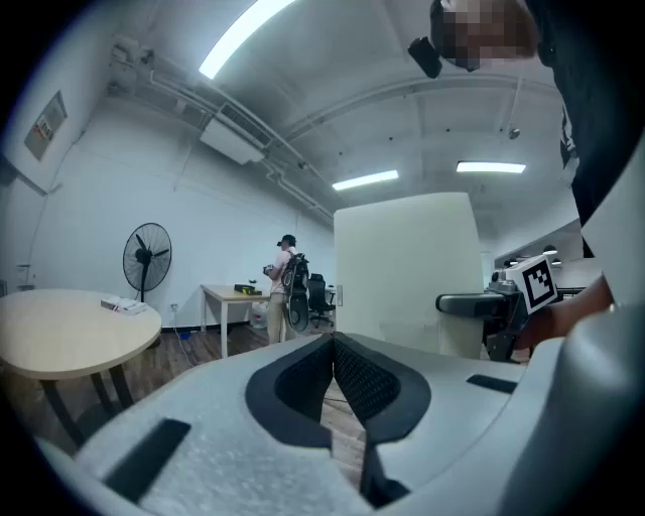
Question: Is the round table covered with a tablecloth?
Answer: No, its top is bare.

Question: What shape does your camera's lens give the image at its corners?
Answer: Dark, rounded corners, like a fisheye view.

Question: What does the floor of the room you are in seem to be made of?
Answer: It seems to be made of wood or wood-look planks.

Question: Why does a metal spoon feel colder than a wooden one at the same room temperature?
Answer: Metal conducts heat away from your hand faster than wood does.

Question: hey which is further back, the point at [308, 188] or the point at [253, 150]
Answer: the point at [308, 188]

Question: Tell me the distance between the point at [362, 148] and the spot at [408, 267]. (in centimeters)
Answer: 341 centimeters

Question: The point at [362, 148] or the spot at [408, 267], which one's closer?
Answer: the spot at [408, 267]

